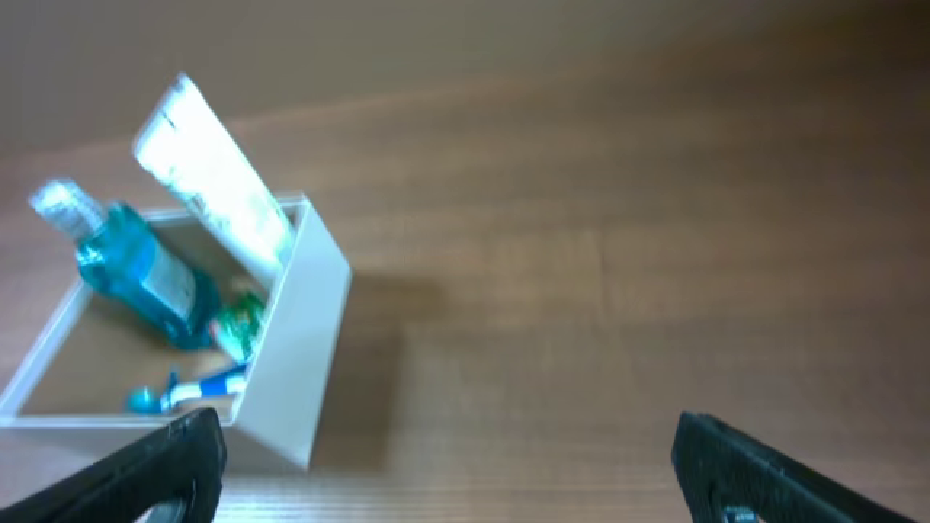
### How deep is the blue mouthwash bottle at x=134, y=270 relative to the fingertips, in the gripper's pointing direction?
25.1 cm

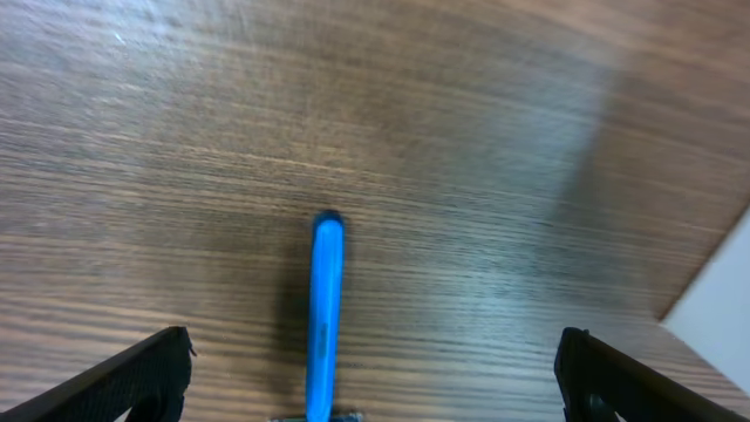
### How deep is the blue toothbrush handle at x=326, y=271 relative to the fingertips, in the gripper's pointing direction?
3.4 cm

